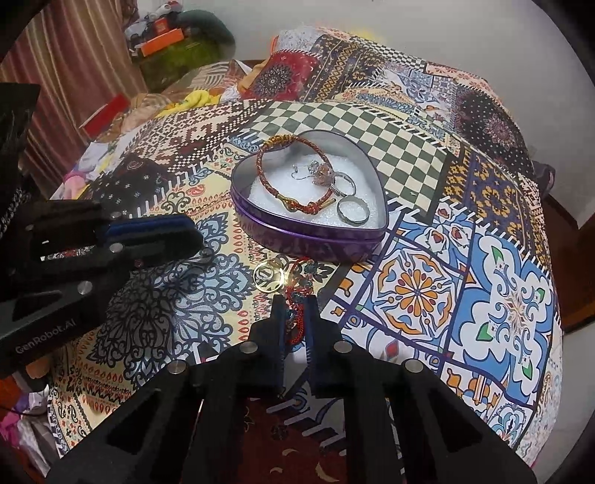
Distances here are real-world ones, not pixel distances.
**Question:** Measure how far the point at 277,186 and the point at 300,369 are from each other. Answer in a sentence.
**Answer:** It comes to 11 centimeters.

**Question:** what depth is the point at 300,369 at
Tell me briefly.
**Answer:** Depth: 10 centimeters.

**Question:** Checking: how far is the point at 118,174 from my camera right now? Answer in a sentence.
**Answer:** I'd estimate 20 centimeters.

**Question:** Find out if the point at 257,440 is farther than 4.4 centimeters from the camera
**Answer:** yes

**Question:** Give me the depth of the point at 301,419. Tell me briefly.
**Answer:** 8 centimeters from the camera.

**Question:** Please report the distance between the lens and the point at 248,432. Answer in a sentence.
**Answer:** The depth is 8 centimeters.

**Question:** Let me check the distance from the point at 248,432 to the point at 235,250. Tell me briefly.
**Answer:** Just about 11 centimeters.

**Question:** What's the range from the camera to the point at 235,250? Tell me briefly.
**Answer:** Around 14 centimeters.

